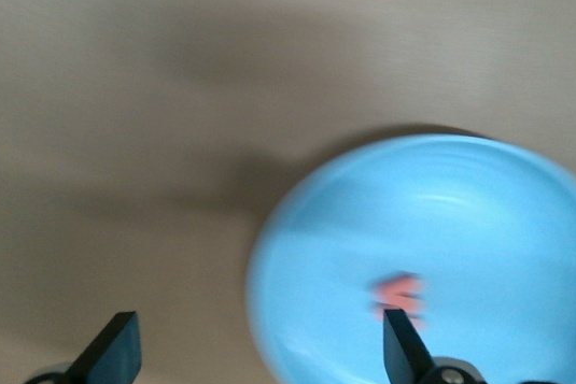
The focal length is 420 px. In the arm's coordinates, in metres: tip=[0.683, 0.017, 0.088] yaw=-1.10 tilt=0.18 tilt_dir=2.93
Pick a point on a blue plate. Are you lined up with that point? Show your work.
Blue plate: pixel (518, 253)
Going straight down, the gripper lands at: (283, 239)
Offset right in the image ≈ 0.132 m
Offset up in the image ≈ -0.011 m
Image right, in the arm's axes = (cos(yaw), sin(yaw)) = (cos(-1.10), sin(-1.10)) = (0.454, -0.891)
Image up, in the arm's axes = (-sin(yaw), cos(yaw)) = (0.891, 0.454)
Move = offset right × image right + offset up × image up = 0.132 × (0.454, -0.891) + (-0.011) × (0.891, 0.454) = (0.050, -0.123) m
New position = tip + move = (0.683, 0.017) + (0.050, -0.123) = (0.733, -0.106) m
Distance to move = √(0.050² + (-0.123)²) = 0.133 m
Lined up (within 0.02 m)? 0.133 ≥ 0.02, so no
